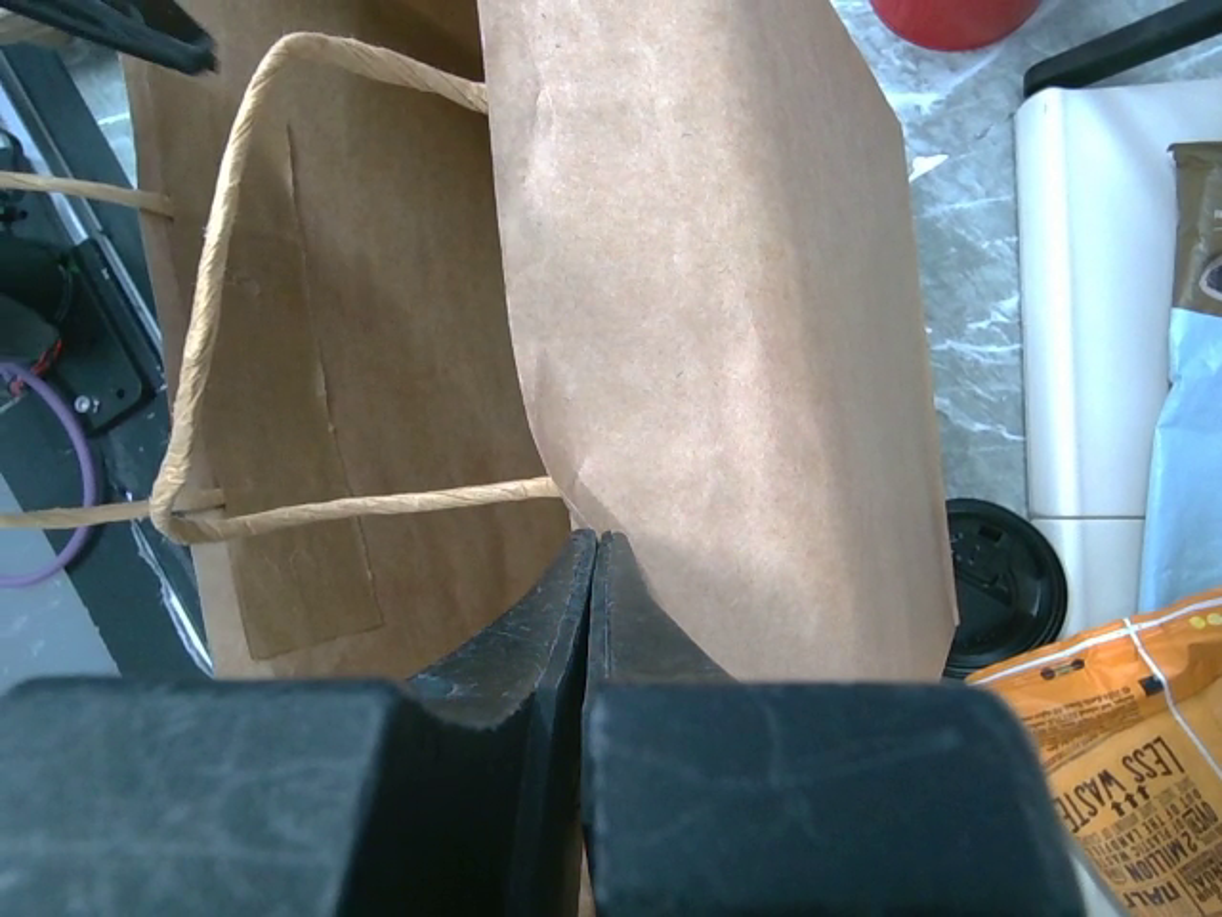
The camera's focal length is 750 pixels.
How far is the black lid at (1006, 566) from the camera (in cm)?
37.8
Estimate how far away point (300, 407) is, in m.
0.20
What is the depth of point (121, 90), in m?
0.50
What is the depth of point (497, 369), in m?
0.28
